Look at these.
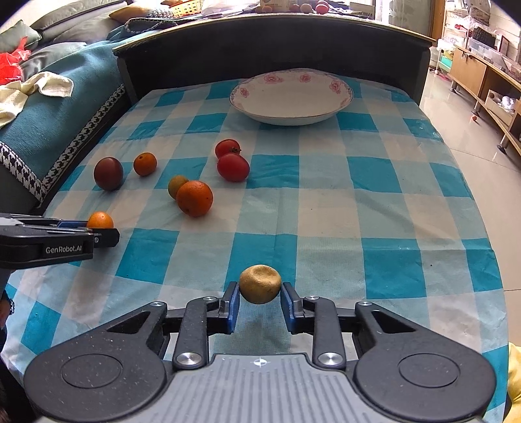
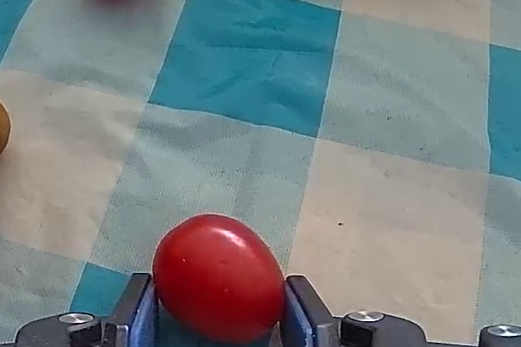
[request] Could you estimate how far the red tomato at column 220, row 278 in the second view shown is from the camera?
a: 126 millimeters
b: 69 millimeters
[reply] a: 126 millimeters
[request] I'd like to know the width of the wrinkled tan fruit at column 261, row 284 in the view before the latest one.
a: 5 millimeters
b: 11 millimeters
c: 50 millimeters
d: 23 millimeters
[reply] d: 23 millimeters
